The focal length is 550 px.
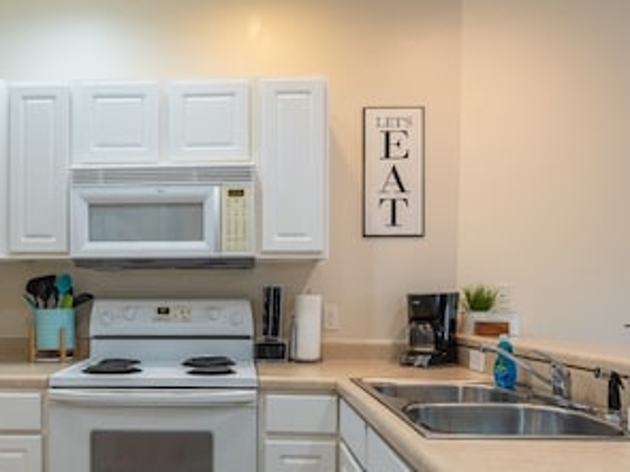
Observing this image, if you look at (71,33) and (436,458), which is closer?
(436,458)

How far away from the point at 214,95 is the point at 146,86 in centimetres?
29

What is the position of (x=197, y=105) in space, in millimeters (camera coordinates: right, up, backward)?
(-510, 539, -2331)

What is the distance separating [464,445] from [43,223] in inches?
75.0

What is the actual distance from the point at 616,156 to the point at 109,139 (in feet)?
7.54

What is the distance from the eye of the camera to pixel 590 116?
2.87 metres

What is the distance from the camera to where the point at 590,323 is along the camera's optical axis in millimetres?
2761

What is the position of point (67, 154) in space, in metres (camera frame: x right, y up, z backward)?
(-1.06, 0.34, -2.26)

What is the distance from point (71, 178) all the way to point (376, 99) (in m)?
1.44

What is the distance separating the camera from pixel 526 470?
93 centimetres

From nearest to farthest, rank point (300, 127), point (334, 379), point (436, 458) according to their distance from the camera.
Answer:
1. point (436, 458)
2. point (334, 379)
3. point (300, 127)

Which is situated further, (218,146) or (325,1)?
(325,1)

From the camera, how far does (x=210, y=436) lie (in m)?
1.86

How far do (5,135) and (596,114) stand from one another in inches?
105

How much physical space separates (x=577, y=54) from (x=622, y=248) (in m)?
0.92

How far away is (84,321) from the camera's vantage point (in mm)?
2428

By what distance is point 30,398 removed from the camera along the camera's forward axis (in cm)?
181

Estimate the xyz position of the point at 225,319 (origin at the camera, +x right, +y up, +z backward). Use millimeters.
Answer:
(-415, -375, -2412)

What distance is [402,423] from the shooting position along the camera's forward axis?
1.28 meters

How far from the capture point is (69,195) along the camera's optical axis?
219cm

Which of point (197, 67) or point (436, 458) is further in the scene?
point (197, 67)

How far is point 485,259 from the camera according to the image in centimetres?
275

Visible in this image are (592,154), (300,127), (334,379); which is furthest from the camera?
(592,154)
